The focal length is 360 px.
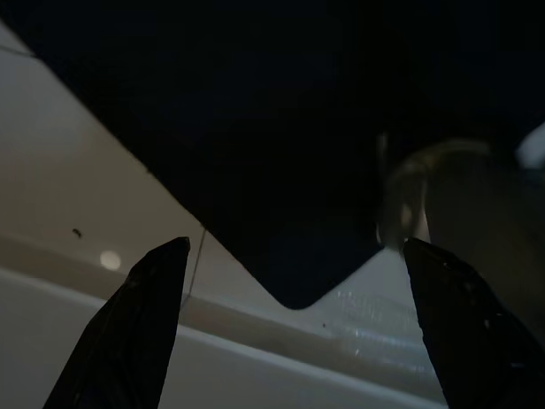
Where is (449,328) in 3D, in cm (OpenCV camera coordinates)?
(4.2, 3.0, 8.6)

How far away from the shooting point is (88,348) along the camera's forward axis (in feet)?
0.217

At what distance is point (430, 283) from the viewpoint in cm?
9.0

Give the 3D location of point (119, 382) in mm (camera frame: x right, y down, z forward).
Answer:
(-28, 33, 67)

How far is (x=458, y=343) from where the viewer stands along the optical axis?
8.4 cm

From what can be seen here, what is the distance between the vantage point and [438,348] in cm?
9.4

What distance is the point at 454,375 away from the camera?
84mm

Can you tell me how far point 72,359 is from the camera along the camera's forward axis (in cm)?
6.5

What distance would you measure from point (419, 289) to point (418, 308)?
10mm

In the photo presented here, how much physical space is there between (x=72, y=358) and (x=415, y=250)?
3.67 inches

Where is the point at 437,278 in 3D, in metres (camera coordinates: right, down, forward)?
(0.040, 0.018, 0.087)

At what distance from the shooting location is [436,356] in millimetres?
95

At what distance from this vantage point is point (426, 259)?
0.306 feet

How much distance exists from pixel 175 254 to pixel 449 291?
68 mm

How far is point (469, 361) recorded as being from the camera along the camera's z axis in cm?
7.9

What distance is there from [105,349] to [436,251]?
3.08 inches
